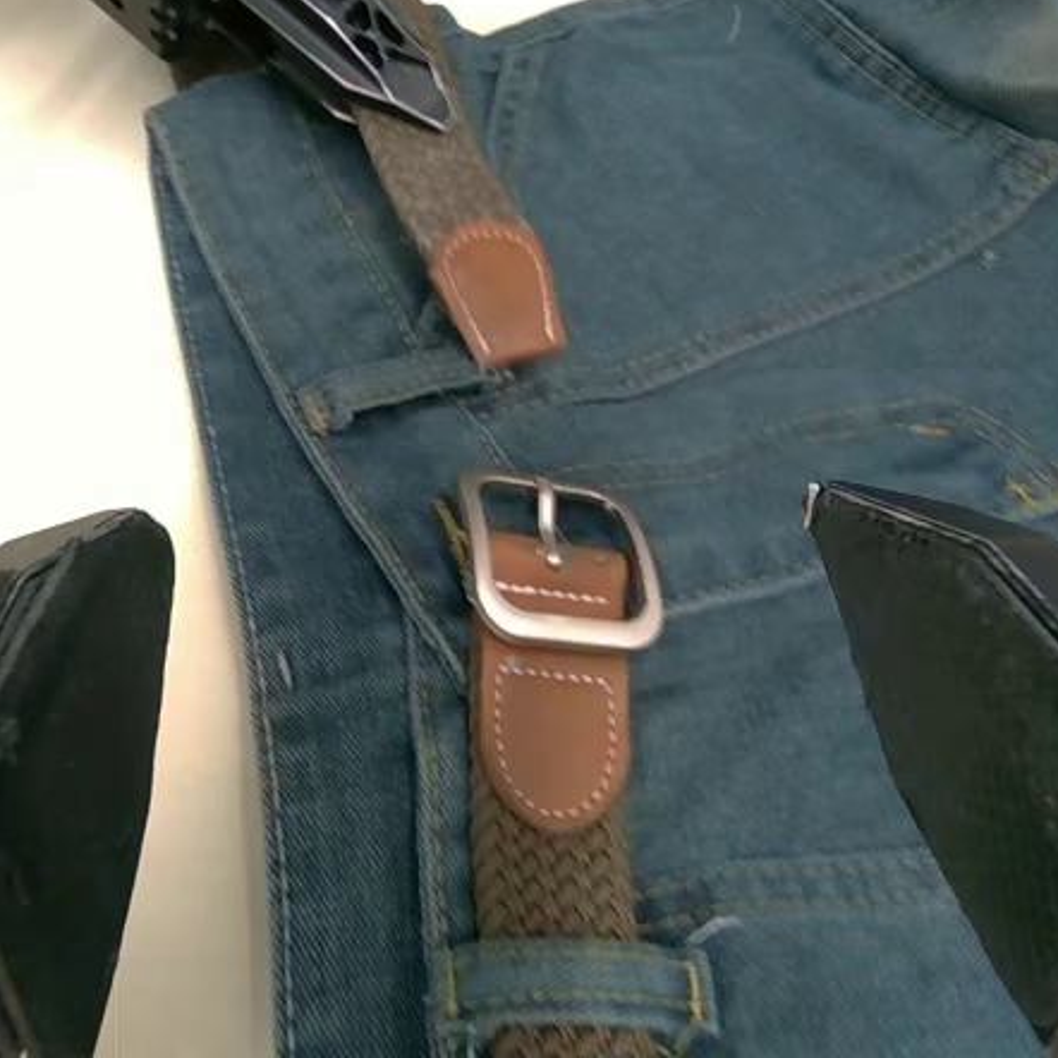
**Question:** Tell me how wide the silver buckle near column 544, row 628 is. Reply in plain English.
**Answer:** Roughly 3.8 centimetres.

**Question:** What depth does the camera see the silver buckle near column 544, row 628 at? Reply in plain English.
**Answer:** Estimated at 17.9 centimetres.

